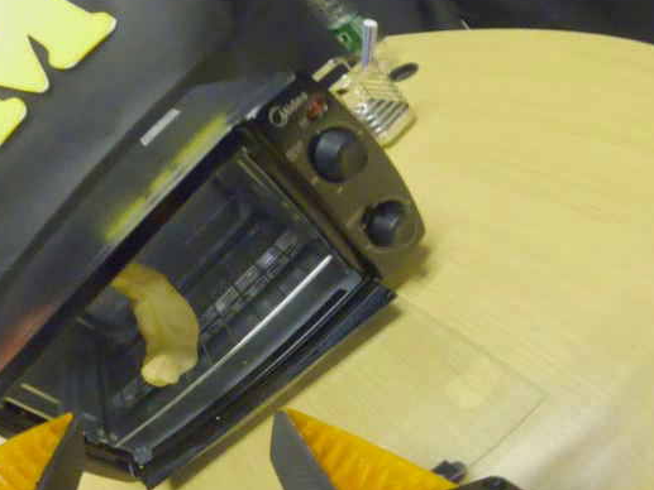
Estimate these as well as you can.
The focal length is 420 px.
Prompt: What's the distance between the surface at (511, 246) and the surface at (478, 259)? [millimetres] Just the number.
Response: 33

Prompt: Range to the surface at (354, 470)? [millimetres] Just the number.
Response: 100

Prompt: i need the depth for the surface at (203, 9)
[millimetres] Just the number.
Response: 609

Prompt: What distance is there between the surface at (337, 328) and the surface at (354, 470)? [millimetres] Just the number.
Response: 204

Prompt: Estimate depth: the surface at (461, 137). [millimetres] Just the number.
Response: 445

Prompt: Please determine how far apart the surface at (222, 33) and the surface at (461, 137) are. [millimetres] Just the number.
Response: 487

